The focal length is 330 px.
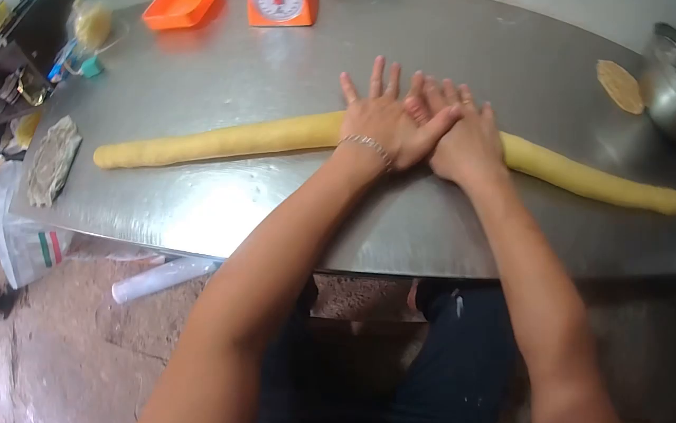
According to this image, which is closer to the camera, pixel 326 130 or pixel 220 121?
pixel 326 130

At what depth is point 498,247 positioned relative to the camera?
339 millimetres

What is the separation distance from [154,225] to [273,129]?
8.58 inches

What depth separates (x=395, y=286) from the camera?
113.9 centimetres

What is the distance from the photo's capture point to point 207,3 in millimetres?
526

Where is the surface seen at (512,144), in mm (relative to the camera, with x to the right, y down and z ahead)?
(236, -91, 390)

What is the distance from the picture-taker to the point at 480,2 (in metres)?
0.56

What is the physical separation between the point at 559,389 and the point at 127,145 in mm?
638

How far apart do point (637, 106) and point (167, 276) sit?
1.53 m

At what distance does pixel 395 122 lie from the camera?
38.0cm

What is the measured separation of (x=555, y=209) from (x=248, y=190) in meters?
0.42

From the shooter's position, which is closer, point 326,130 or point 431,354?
point 326,130

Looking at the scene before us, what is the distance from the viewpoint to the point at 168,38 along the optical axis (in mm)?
544

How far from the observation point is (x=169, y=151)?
0.41 meters

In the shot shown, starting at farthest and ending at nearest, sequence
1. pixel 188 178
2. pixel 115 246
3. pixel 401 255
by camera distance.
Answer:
pixel 115 246 → pixel 188 178 → pixel 401 255

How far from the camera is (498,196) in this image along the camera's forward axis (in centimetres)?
33.6

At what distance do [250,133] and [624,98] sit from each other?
0.73 metres

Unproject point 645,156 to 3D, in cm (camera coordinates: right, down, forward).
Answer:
(66.7, -11.9, 46.2)

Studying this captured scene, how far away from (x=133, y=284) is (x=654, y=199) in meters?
1.55

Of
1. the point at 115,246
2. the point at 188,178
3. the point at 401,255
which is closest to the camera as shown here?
the point at 401,255

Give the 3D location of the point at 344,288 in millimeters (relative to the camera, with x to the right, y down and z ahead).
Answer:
(21, 271, 1132)

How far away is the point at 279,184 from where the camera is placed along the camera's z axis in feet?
1.37
